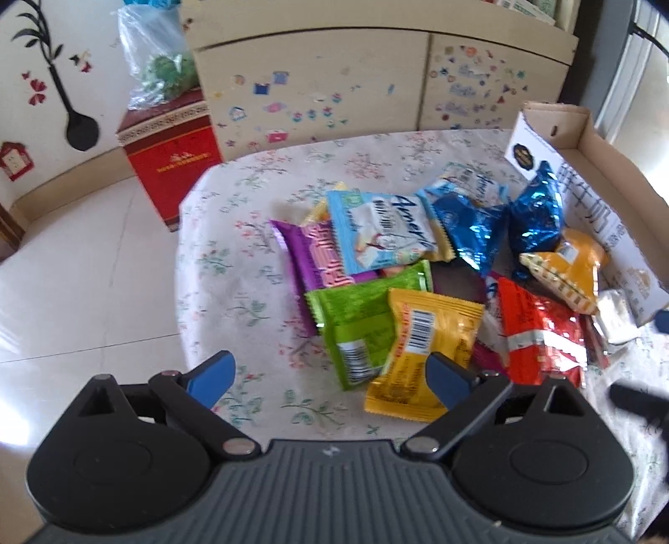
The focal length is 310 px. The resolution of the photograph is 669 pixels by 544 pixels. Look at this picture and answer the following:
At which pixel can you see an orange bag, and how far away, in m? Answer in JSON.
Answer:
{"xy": [565, 268], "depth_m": 0.190}

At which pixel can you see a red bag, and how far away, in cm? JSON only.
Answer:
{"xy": [540, 335], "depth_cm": 16.9}

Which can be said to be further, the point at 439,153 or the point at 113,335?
the point at 113,335

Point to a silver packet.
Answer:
(619, 314)

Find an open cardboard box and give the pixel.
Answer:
(602, 184)

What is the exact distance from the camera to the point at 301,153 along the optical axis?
1.176 feet

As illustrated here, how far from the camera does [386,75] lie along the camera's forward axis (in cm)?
31.0

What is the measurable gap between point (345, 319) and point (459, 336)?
0.244 ft

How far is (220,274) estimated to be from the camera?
0.260 metres

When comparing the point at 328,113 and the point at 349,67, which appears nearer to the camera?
the point at 349,67

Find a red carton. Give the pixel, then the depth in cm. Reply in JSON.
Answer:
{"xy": [172, 163], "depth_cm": 51.9}

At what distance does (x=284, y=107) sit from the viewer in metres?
0.327

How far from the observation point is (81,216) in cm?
73.3

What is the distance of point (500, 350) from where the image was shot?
19.0 cm

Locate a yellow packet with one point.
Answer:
(427, 352)

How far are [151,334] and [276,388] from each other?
0.455 m

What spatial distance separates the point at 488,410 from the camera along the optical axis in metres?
0.071

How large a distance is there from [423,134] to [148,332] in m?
0.596

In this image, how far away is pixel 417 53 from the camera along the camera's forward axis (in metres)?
0.286

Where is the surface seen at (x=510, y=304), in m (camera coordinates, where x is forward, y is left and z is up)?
(0.195, -0.128, -0.016)

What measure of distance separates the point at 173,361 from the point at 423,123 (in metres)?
0.570

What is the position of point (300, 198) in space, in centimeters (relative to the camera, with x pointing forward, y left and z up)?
(30.9, 3.1, 8.4)

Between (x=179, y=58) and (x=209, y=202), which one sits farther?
(x=179, y=58)
